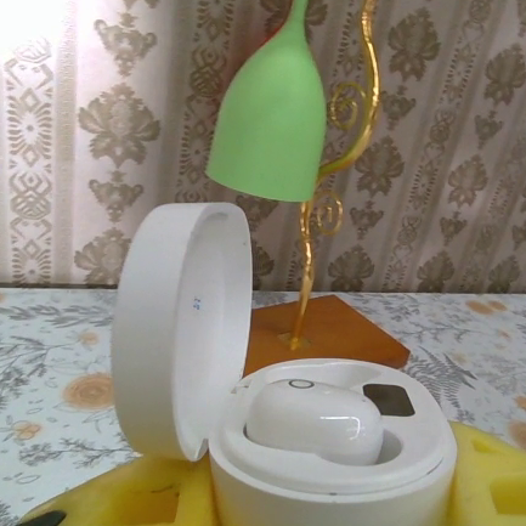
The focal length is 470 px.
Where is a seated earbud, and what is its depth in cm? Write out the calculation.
Pixel: (327, 420)
Edges: (251, 404), (382, 435)
Apparent size = √((382 - 251)² + (435 - 404)²) = 135 px
True size ≈ 2.1 cm
Distance = focal length × true size / apparent size = 470 × 2.1 / 135 = 7.3 cm
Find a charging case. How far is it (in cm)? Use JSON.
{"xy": [297, 510], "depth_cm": 5.9}
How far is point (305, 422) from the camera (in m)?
0.068
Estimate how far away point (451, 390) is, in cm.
46.1
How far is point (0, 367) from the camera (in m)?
0.344
